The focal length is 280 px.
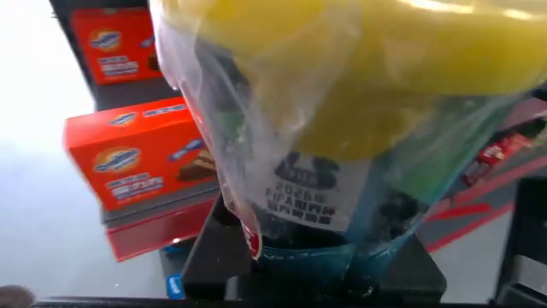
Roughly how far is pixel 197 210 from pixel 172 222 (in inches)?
1.25

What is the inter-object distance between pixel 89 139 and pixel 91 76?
9.54 inches

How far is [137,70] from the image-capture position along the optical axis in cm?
45.0

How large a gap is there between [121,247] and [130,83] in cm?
27.0

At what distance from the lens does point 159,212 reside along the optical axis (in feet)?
1.06

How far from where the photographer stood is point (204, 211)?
1.133ft

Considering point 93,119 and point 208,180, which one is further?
point 208,180

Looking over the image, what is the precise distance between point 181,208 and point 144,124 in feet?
0.37

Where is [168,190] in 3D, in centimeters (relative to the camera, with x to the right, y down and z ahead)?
(-12.8, 4.1, 33.4)

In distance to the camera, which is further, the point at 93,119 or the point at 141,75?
the point at 141,75

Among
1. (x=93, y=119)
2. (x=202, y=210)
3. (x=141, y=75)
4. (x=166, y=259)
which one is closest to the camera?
(x=93, y=119)

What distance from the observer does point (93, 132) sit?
0.839 ft

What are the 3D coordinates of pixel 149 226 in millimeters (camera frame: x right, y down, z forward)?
(-146, 81, 323)

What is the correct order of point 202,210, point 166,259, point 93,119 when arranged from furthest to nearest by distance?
point 166,259, point 202,210, point 93,119

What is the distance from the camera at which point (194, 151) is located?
12.21 inches

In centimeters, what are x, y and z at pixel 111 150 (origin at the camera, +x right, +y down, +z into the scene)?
(-15.6, -0.5, 26.4)

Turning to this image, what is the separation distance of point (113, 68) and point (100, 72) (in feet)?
0.06

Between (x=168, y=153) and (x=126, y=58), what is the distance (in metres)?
0.23

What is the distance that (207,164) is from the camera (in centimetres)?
33.1

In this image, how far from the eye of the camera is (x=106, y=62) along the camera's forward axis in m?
0.43

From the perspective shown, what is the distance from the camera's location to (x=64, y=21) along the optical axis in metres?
0.40

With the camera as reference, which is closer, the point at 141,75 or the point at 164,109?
the point at 164,109

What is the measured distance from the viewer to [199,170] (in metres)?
0.33
